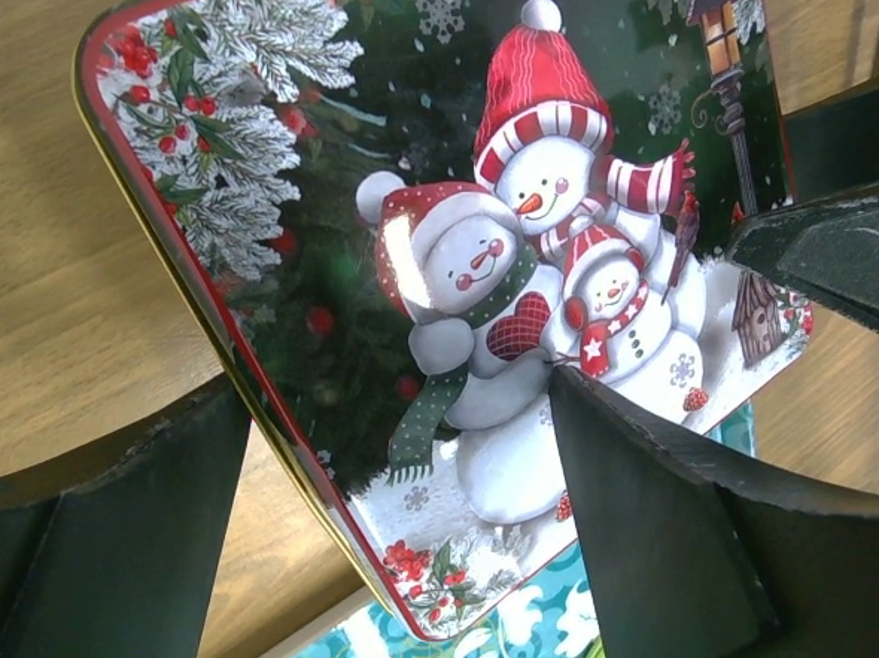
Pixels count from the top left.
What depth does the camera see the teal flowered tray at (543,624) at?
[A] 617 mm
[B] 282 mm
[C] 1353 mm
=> [B] 282 mm
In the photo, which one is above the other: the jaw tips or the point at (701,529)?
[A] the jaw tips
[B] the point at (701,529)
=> [A] the jaw tips
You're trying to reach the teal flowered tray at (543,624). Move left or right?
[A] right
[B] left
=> [A] right
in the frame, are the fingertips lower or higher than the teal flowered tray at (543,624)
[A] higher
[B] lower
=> [A] higher
